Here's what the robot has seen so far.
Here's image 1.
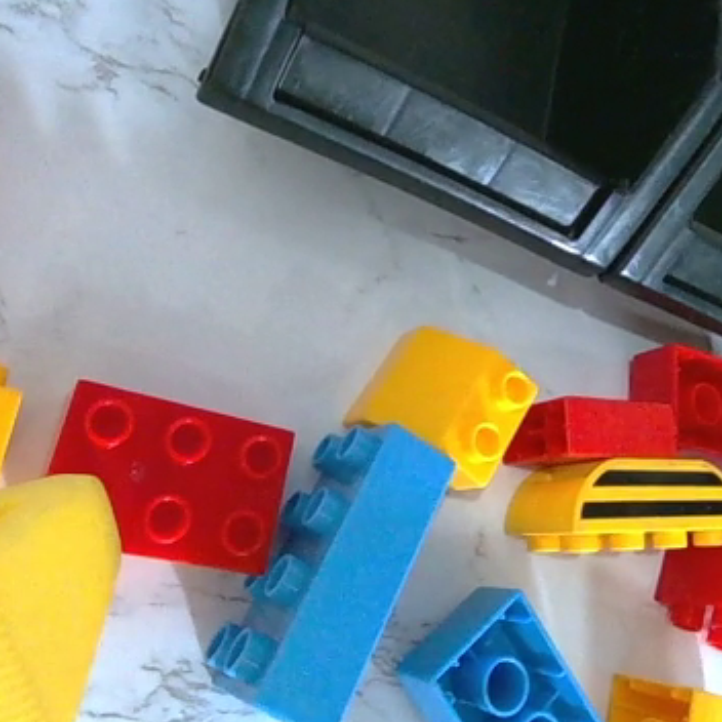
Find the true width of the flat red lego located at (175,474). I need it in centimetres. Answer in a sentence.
For the flat red lego located at (175,474), the width is 3.1 cm.
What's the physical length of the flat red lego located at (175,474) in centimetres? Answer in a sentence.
The longest measurement of the flat red lego located at (175,474) is around 4.8 cm.
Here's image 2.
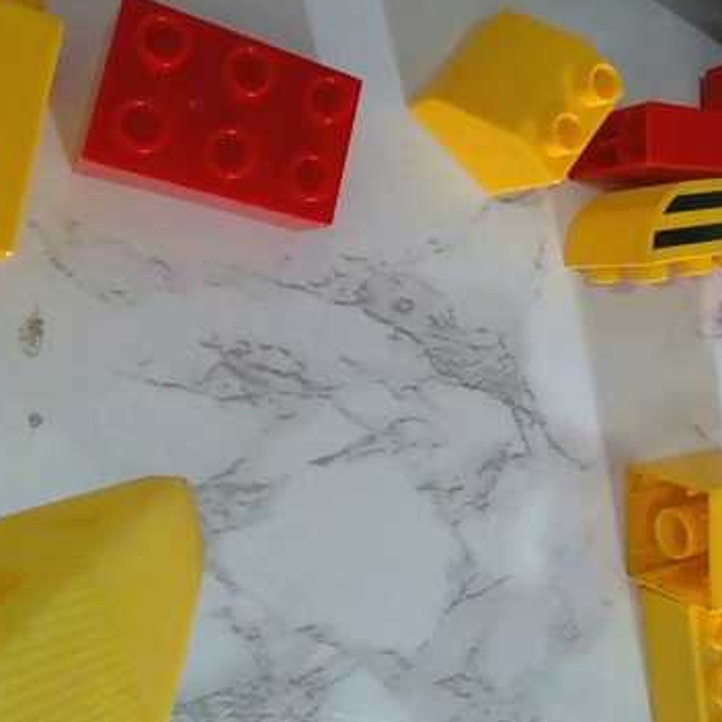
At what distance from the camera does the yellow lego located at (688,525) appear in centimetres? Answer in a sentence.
In camera coordinates, the yellow lego located at (688,525) has a depth of 20.8 cm.
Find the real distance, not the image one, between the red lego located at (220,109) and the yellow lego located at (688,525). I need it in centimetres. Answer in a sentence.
The real-world distance between the red lego located at (220,109) and the yellow lego located at (688,525) is approximately 15.3 cm.
